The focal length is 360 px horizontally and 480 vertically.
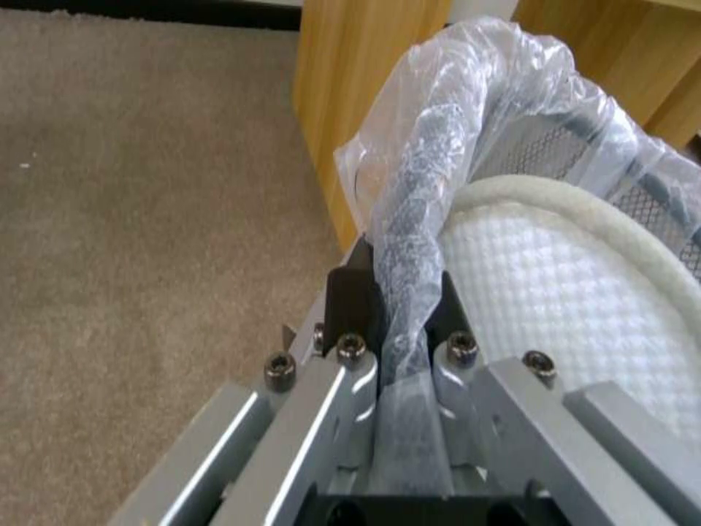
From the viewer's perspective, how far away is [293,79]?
2.359ft

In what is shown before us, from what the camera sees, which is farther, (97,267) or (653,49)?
(653,49)

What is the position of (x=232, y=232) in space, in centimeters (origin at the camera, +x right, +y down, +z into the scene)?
(-18.0, -3.9, 54.9)

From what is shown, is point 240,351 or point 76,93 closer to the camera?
point 240,351

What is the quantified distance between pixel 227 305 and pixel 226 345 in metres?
0.05

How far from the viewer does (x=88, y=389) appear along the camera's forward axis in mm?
395

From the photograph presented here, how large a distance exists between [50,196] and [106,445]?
294 millimetres

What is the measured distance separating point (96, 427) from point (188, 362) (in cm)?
10.4

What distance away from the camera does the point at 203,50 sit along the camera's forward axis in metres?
0.75

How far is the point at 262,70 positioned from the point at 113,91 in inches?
11.32

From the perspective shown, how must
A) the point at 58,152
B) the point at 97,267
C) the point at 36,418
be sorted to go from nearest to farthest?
the point at 36,418 < the point at 97,267 < the point at 58,152

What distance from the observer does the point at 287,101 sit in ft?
2.44

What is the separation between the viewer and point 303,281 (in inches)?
21.49

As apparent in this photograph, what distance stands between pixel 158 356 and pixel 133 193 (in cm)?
21.5

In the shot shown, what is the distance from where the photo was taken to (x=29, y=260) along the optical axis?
44.5cm

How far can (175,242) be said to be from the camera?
51.5 cm

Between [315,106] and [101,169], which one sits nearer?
[101,169]

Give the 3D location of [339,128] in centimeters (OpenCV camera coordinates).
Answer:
(-1.5, -16.2, 55.8)

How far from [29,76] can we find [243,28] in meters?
0.42

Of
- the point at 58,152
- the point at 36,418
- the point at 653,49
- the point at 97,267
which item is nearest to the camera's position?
the point at 36,418

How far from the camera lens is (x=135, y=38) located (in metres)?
0.71

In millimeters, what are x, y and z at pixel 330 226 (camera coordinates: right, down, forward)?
(-33, -52, 614)

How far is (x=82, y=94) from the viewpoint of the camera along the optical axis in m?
0.60
